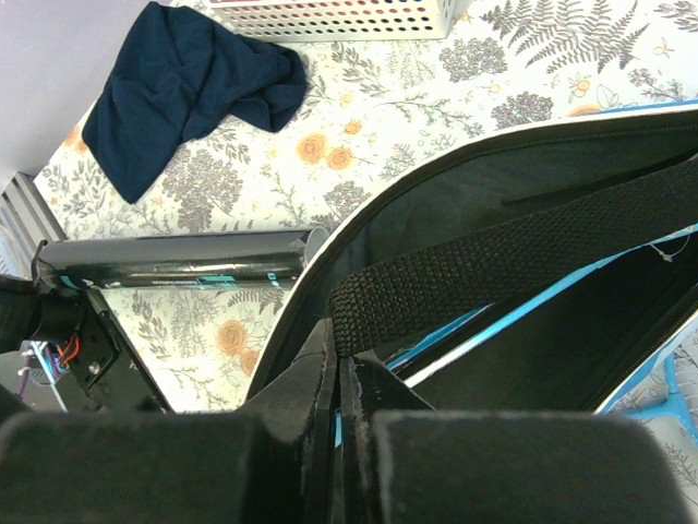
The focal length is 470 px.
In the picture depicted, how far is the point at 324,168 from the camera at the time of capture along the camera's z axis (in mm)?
540

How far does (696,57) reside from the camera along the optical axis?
418 millimetres

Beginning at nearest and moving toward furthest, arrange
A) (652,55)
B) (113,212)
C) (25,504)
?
(25,504) < (652,55) < (113,212)

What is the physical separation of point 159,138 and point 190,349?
28.5 centimetres

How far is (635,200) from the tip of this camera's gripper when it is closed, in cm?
9.4

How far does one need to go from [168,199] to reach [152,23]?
0.850ft

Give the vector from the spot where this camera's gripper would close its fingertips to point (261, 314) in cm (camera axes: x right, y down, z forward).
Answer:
(-9.7, 4.0, 38.4)

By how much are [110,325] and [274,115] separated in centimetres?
34.6

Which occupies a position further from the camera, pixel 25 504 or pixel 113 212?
pixel 113 212

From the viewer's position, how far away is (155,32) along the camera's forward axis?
65.3 centimetres

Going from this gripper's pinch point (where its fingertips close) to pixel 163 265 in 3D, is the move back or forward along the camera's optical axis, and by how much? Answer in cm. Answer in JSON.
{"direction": "forward", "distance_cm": 35.5}

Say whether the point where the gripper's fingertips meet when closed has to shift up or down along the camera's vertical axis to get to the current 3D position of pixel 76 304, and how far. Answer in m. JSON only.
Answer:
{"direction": "down", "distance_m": 0.036}

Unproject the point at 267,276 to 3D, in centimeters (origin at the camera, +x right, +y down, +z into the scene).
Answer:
(-8.0, 1.5, 46.5)

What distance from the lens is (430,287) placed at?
0.123 m

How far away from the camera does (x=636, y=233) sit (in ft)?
0.434

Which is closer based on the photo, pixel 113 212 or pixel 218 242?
pixel 218 242

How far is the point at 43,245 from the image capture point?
2.009 ft

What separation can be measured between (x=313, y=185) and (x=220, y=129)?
0.552 ft

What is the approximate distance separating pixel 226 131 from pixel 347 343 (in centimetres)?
55.0

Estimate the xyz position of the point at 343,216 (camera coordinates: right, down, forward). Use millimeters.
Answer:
(-7, -49, 519)

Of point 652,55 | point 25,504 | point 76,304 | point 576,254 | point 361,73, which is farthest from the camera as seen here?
point 76,304

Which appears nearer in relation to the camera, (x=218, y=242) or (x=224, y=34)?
(x=218, y=242)

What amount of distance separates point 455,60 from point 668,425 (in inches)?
15.53

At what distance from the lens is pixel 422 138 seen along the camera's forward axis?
50.2cm

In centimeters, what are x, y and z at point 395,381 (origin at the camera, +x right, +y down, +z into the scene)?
(0.9, 2.3, 9.2)

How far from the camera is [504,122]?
472mm

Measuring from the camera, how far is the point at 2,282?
1.728 feet
